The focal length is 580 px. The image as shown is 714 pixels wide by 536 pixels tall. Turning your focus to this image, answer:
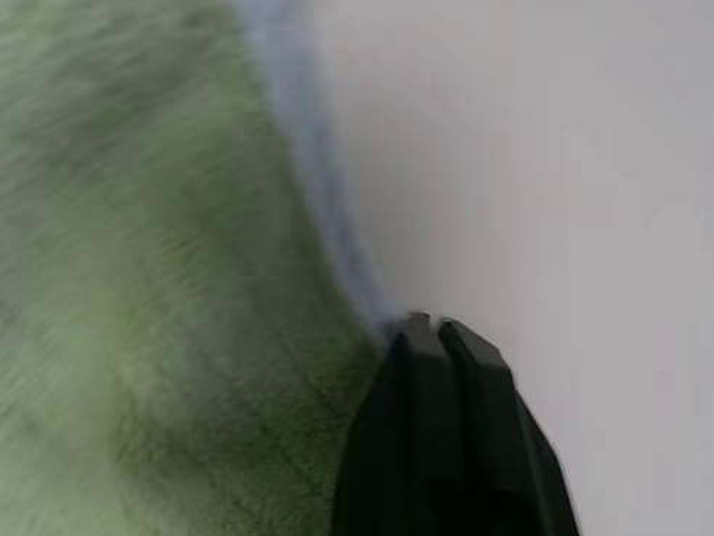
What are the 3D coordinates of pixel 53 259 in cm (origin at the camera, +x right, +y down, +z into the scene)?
(-5.7, -0.2, 11.3)

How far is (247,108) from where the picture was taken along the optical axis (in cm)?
11.5

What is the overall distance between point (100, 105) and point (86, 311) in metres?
0.039

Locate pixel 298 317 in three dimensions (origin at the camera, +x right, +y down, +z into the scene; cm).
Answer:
(-1.2, 1.0, 12.0)

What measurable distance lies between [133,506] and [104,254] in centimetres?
5.1

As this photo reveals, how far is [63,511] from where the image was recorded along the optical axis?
0.381 feet

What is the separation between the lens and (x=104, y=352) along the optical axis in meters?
0.115

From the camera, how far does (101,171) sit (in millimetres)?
113

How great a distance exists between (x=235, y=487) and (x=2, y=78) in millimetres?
89

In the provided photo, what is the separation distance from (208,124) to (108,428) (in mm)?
63

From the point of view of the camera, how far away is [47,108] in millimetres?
110

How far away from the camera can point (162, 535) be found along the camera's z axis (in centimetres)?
11.8

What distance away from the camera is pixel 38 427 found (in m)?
0.115

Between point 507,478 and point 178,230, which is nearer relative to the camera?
point 507,478

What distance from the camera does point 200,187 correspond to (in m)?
0.116

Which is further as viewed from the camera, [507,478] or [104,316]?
[104,316]

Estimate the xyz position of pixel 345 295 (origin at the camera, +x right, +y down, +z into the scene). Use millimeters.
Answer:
(-2, 6, 120)

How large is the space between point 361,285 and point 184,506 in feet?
0.191

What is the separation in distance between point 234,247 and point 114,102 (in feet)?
0.112

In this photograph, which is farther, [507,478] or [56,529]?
[56,529]

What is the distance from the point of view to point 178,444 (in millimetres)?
118
